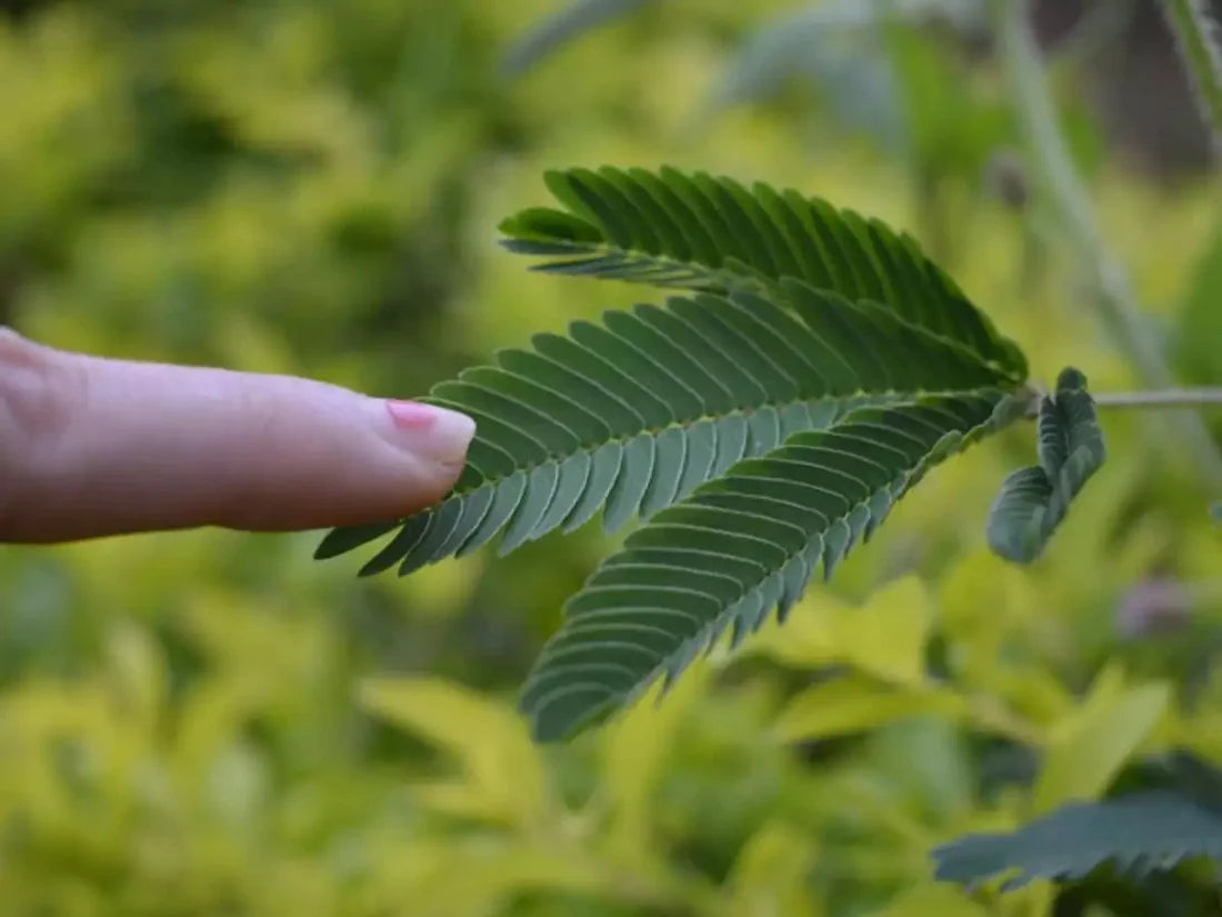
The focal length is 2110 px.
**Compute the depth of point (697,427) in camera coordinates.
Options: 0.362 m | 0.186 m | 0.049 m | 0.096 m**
0.186 m

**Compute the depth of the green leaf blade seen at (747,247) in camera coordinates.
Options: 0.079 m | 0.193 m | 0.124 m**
0.193 m

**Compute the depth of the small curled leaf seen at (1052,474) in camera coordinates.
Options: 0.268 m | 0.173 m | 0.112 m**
0.173 m

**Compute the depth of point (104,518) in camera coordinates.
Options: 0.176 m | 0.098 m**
0.176 m

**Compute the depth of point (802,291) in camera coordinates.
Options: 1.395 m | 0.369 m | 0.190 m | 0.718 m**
0.190 m

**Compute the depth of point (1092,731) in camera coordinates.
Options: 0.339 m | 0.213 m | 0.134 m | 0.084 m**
0.213 m

